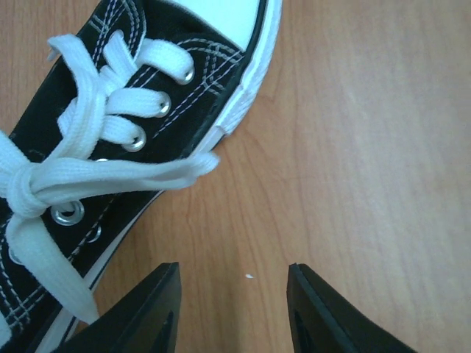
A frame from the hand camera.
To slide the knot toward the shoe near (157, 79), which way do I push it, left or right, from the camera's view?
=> Right.
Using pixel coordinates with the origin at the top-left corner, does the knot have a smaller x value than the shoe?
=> Yes.
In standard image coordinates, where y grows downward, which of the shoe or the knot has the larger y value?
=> The knot.
